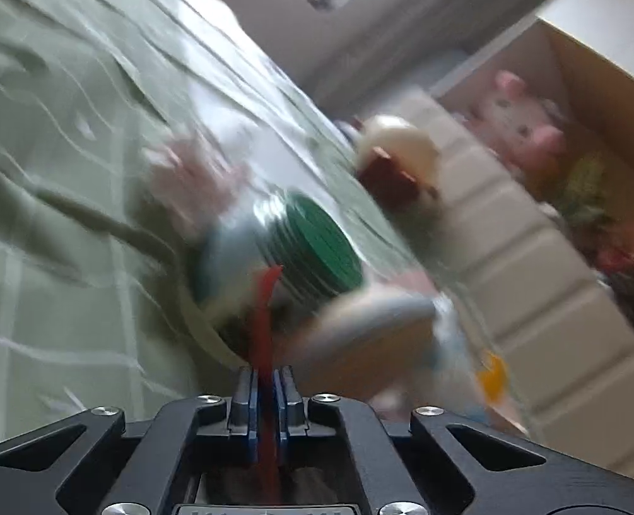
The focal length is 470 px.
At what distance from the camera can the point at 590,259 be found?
1.151 metres

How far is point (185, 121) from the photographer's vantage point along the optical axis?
395 millimetres

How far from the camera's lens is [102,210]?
0.215 meters

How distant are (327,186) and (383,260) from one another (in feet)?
0.478

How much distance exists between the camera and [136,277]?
0.208 m

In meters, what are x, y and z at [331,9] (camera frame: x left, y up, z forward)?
(-0.096, 1.191, 2.039)

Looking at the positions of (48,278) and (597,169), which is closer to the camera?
(48,278)

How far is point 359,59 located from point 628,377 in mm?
1848

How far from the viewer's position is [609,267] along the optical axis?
101.9 centimetres

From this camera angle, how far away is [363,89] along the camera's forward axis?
219.2cm

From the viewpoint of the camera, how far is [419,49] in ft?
6.884

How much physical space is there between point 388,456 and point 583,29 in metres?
1.713

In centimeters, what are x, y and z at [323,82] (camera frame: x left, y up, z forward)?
(-4.7, 85.7, 220.1)

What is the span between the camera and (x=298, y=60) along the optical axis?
215.8 centimetres

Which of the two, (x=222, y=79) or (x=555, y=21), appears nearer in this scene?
(x=222, y=79)

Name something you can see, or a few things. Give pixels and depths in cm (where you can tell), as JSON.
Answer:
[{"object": "padded headboard", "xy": [545, 288], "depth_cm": 97.2}, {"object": "plush pig", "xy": [527, 124], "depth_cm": 146.3}, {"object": "flat red packet", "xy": [262, 325]}, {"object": "green-lidded jar", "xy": [313, 250], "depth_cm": 21.7}, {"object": "pink scrunchie", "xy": [193, 180], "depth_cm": 24.5}]

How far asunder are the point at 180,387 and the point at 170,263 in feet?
0.246

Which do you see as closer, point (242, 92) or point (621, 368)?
point (242, 92)
